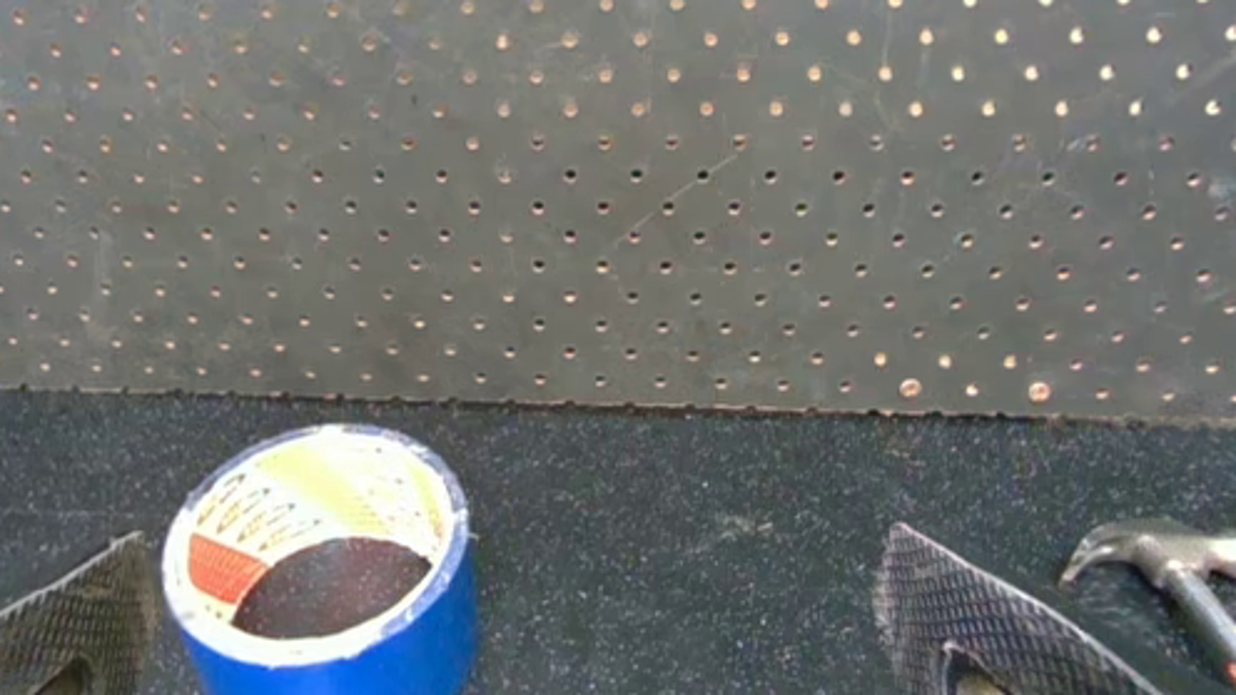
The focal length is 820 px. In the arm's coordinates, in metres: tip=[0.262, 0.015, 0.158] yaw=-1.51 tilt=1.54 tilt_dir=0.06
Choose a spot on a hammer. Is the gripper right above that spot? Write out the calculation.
Hammer: at (1177, 554)
Going straight down, the gripper lands: below the picture
Error right in the picture ≈ 0.208 m
Error up in the picture ≈ 0.118 m
Picture right, in the arm's axes = (cos(yaw), sin(yaw)) = (cos(-1.51), sin(-1.51)) = (0.061, -0.998)
Picture up, in the arm's axes = (-sin(yaw), cos(yaw)) = (0.998, 0.061)
Move = error right * picture right + error up * picture up = 0.208 * (0.061, -0.998) + 0.118 * (0.998, 0.061) = (0.130, -0.200) m
New position = tip + move = (0.262, 0.015) + (0.130, -0.200) = (0.392, -0.185) m
Distance to move = sqrt(0.130^2 + (-0.200)^2) = 0.239 m
Lined up (within 0.02 m)? 0.239 >= 0.02, so no
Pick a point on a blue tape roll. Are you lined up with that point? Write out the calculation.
Blue tape roll: at (367, 678)
Going straight down, the gripper lands: below the picture
Error right in the picture ≈ -0.045 m
Error up in the picture ≈ 0.062 m
Picture right, in the arm's axes = (cos(yaw), sin(yaw)) = (cos(-1.51), sin(-1.51)) = (0.061, -0.998)
Picture up, in the arm's axes = (-sin(yaw), cos(yaw)) = (0.998, 0.061)
Move = error right * picture right + error up * picture up = -0.045 * (0.061, -0.998) + 0.062 * (0.998, 0.061) = (0.059, 0.049) m
New position = tip + move = (0.262, 0.015) + (0.059, 0.049) = (0.321, 0.064) m
Distance to move = sqrt(0.059^2 + 0.049^2) = 0.077 m
Lined up (within 0.02 m)? 0.077 >= 0.02, so no
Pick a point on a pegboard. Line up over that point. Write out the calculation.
Pegboard: at (773, 120)
Going straight down, the gripper lands: below the picture
Error right in the picture ≈ 0.090 m
Error up in the picture ≈ 0.225 m
Picture right, in the arm's axes = (cos(yaw), sin(yaw)) = (cos(-1.51), sin(-1.51)) = (0.061, -0.998)
Picture up, in the arm's axes = (-sin(yaw), cos(yaw)) = (0.998, 0.061)
Move = error right * picture right + error up * picture up = 0.090 * (0.061, -0.998) + 0.225 * (0.998, 0.061) = (0.230, -0.076) m
New position = tip + move = (0.262, 0.015) + (0.230, -0.076) = (0.492, -0.061) m
Distance to move = sqrt(0.230^2 + (-0.076)^2) = 0.242 m
Lined up already (within 0.02 m)? 0.242 >= 0.02, so no
